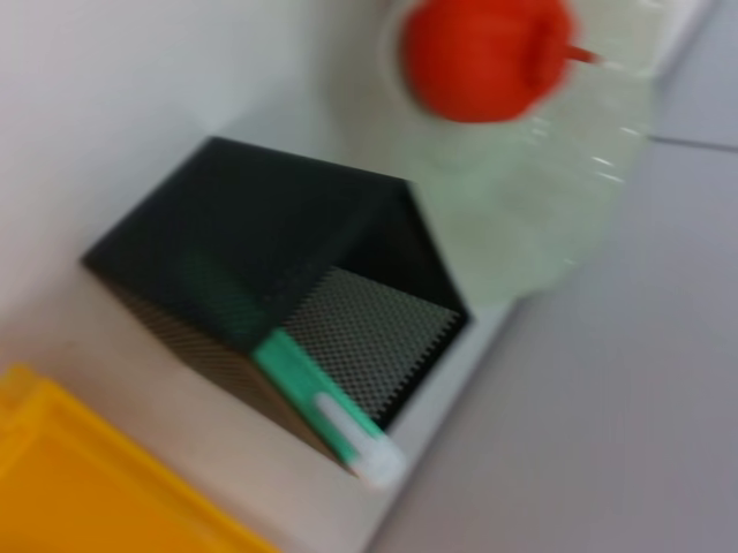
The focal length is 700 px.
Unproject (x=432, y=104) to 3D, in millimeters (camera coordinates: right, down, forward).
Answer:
(27, -83, 334)

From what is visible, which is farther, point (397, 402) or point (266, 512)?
point (266, 512)

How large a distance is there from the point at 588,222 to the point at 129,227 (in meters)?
0.267

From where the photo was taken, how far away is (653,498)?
378mm

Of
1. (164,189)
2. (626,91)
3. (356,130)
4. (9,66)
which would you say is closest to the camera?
(9,66)

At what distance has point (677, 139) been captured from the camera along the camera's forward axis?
49.7cm

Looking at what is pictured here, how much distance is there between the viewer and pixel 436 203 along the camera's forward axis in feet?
1.256

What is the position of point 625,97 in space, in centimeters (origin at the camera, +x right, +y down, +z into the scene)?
(14.6, -10.6, 41.4)

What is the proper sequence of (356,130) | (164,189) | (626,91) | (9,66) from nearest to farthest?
(9,66), (164,189), (356,130), (626,91)

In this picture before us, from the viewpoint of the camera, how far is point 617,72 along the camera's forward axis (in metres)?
0.404

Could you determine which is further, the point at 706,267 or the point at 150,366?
the point at 706,267

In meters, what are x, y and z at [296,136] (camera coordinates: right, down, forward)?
(-0.035, -0.063, 0.309)

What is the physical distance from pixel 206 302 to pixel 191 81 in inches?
4.02

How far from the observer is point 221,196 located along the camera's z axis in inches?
9.69

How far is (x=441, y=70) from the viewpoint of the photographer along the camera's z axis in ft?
1.022

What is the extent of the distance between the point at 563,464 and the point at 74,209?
0.993ft

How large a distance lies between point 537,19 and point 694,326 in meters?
0.216

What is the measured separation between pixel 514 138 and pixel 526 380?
0.156m

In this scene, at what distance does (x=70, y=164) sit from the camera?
0.805ft

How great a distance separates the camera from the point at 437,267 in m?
0.238

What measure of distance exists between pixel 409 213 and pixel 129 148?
113 mm

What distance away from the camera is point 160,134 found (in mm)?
265
